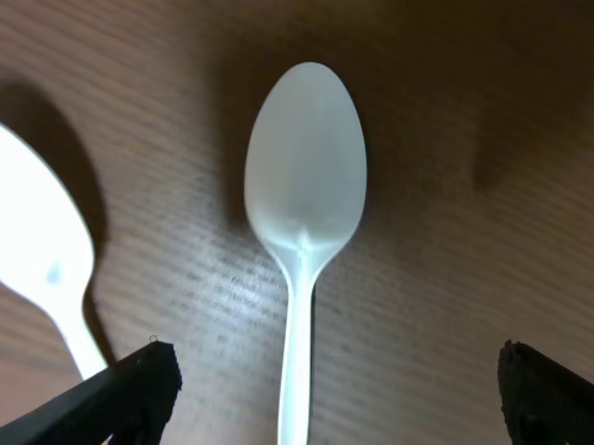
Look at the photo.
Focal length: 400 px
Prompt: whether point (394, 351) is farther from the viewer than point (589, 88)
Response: Yes

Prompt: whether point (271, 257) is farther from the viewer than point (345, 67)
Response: Yes

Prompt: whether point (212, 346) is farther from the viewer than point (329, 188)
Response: Yes

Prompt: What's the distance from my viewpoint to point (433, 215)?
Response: 12.7 centimetres

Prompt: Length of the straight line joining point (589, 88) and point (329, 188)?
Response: 8.3 centimetres

